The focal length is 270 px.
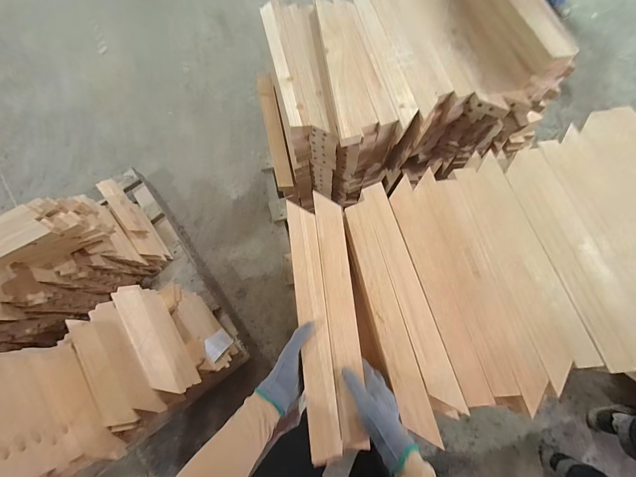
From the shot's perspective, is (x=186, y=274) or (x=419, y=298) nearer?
(x=419, y=298)

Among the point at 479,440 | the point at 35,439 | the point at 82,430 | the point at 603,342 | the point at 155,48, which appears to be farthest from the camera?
the point at 155,48

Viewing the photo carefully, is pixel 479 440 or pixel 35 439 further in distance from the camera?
pixel 479 440

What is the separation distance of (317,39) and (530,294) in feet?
2.573

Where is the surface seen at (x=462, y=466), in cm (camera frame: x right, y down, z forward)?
(55.7, 88.4, 104.5)

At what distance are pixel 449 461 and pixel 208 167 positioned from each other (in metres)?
1.719

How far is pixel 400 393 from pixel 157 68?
2.204m

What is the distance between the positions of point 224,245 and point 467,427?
1300 mm

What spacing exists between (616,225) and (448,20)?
2.140ft

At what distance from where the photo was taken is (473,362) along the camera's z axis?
1.553ft

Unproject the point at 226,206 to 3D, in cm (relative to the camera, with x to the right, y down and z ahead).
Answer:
(-47.3, -16.1, 138.3)

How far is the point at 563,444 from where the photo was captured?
106.4 centimetres

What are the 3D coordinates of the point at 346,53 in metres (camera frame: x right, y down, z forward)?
(0.072, -0.463, 0.675)

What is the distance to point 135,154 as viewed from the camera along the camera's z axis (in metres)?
1.493

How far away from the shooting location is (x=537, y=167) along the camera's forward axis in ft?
1.924

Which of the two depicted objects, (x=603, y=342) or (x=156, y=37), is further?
(x=156, y=37)

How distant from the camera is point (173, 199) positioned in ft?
4.643

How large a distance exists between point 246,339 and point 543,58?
130.8 cm

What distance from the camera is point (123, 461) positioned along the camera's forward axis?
1054mm

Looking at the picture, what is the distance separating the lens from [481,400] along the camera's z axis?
459mm

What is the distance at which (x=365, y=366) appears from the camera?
46.8cm

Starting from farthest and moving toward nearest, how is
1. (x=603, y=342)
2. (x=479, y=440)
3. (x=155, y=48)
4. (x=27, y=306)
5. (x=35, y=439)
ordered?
(x=155, y=48), (x=479, y=440), (x=27, y=306), (x=35, y=439), (x=603, y=342)

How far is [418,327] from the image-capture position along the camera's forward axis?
0.491m
